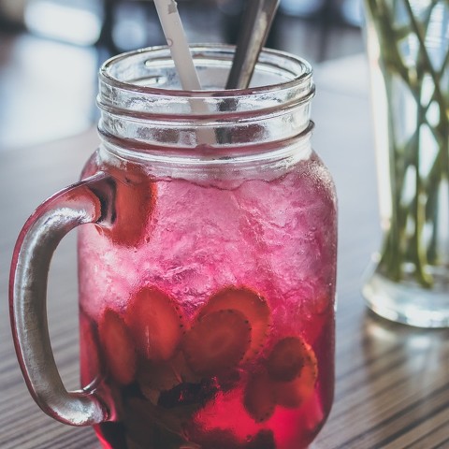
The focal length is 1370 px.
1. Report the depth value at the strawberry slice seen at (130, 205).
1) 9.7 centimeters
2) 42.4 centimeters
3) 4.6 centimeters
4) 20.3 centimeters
2)
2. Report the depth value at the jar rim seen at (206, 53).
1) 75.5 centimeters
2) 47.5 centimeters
2)
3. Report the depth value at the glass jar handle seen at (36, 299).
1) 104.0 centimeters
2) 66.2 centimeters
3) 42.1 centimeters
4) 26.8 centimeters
3)
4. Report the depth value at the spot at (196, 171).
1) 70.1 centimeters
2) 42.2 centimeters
2)
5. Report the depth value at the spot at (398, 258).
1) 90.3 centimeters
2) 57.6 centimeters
2)
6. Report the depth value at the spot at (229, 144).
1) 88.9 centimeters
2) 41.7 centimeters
2)
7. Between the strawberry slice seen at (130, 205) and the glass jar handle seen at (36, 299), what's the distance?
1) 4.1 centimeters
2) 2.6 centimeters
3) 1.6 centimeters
1)
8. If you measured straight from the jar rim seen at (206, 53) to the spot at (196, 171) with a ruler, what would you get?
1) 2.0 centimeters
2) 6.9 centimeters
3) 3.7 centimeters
2)
